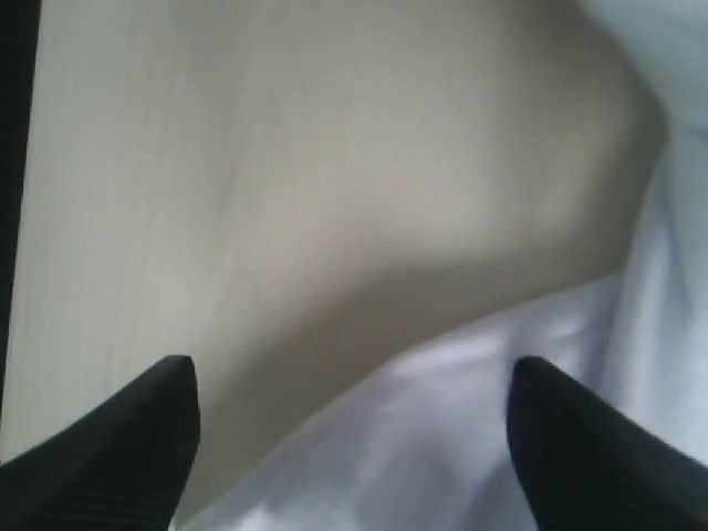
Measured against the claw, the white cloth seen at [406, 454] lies right.
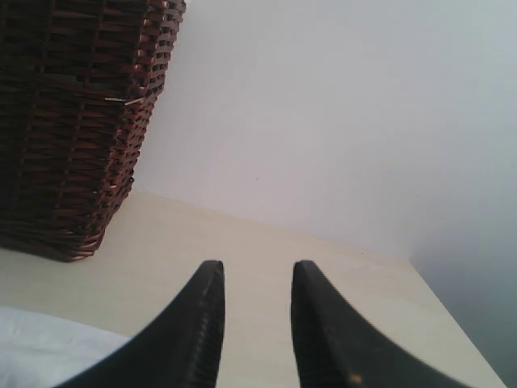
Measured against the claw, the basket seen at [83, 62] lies left.
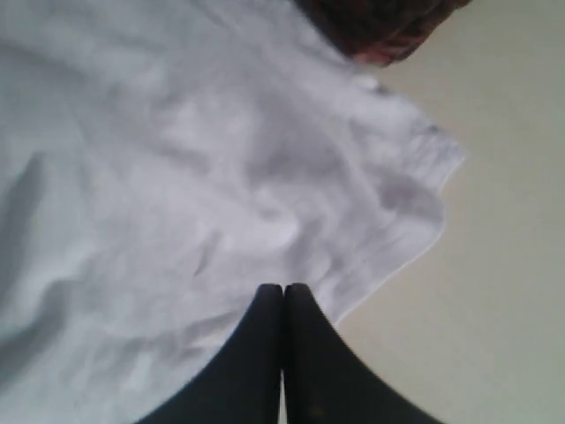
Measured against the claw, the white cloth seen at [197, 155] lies left.
